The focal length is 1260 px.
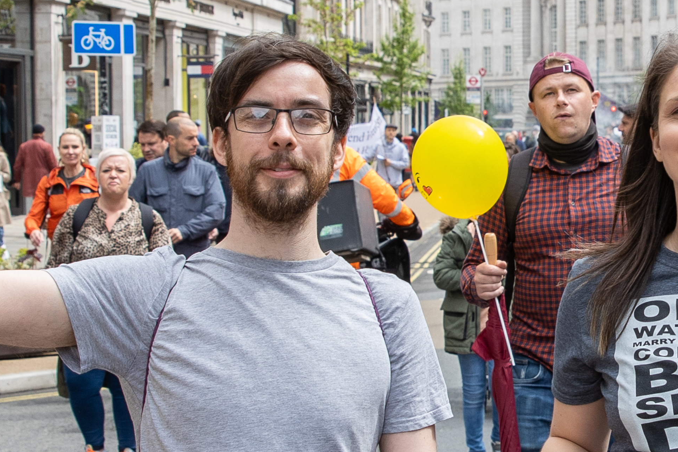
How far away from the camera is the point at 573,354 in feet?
7.96

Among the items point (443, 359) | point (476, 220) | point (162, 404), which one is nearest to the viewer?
point (162, 404)

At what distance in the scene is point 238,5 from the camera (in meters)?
39.0

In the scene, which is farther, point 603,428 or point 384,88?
point 384,88

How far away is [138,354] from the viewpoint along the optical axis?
2.36 meters

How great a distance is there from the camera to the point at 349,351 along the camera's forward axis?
2.31 meters

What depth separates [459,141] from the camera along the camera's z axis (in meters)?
4.13

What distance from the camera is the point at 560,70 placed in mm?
4556

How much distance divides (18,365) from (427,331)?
812 cm

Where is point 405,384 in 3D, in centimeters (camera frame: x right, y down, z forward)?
(13, 30, 241)

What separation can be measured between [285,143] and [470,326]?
192 inches

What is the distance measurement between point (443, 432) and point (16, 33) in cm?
1932

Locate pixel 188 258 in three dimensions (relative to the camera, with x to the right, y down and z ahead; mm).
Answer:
(-288, 60, 2489)

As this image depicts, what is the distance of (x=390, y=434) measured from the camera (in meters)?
2.40

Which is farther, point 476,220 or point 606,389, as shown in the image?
point 476,220

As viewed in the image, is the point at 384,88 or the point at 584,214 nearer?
the point at 584,214

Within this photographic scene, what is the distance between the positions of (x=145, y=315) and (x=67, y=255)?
16.2 ft

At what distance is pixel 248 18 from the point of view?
4134cm

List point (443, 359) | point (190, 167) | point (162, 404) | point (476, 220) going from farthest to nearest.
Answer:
1. point (443, 359)
2. point (190, 167)
3. point (476, 220)
4. point (162, 404)

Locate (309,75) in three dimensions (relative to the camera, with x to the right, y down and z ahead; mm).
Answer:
(-57, -293, 2443)

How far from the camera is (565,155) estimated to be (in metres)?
4.46

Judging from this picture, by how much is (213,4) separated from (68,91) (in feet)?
34.0

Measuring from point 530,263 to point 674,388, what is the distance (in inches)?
87.3
